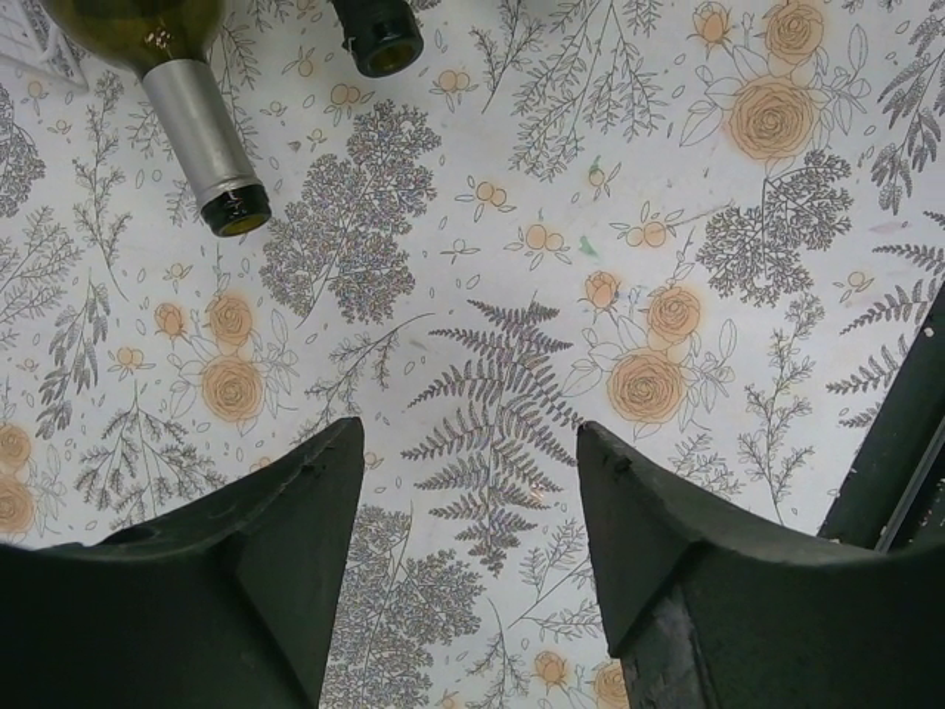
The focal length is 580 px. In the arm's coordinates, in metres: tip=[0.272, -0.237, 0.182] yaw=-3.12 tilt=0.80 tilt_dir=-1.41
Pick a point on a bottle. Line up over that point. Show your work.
Bottle: pixel (381, 33)
Where the gripper would land: (513, 371)
Offset right in the picture ≈ -0.047 m
Offset up in the picture ≈ 0.140 m
Picture right, in the arm's axes = (cos(yaw), sin(yaw)) = (cos(-3.12), sin(-3.12)) = (-1.000, -0.022)
Picture up, in the arm's axes = (-sin(yaw), cos(yaw)) = (0.022, -1.000)
Move = offset right × picture right + offset up × picture up = -0.047 × (-1.000, -0.022) + 0.140 × (0.022, -1.000) = (0.050, -0.139) m
Goal = tip + move = (0.272, -0.237) + (0.050, -0.139) = (0.322, -0.376) m
Length of the move = √(0.050² + (-0.139)²) = 0.148 m
Lined up before moving (within 0.02 m)? 0.148 ≥ 0.02, so no
